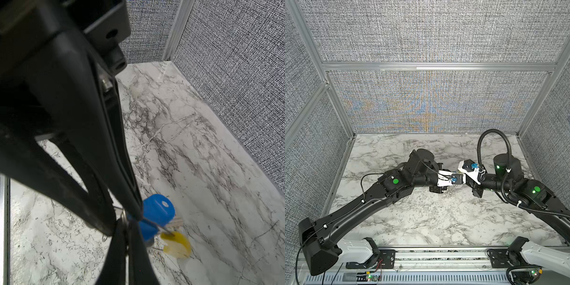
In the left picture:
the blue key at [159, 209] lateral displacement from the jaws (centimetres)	right 2.5
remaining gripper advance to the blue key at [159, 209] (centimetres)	2.5
